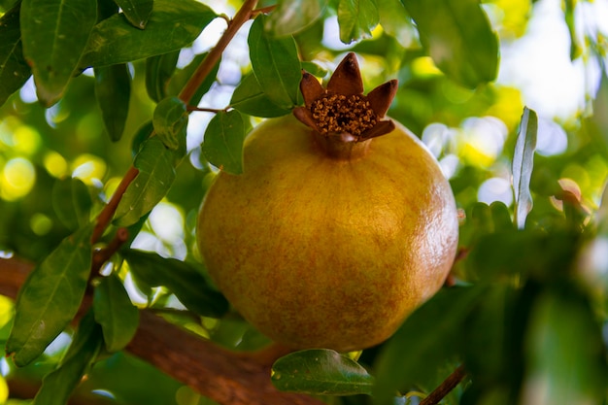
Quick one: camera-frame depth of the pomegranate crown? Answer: 40.0 cm
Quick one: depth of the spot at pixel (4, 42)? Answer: 35.0 cm
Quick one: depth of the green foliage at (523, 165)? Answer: 34.6 cm
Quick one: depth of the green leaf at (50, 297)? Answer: 38.2 cm
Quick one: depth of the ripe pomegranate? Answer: 37.1 cm
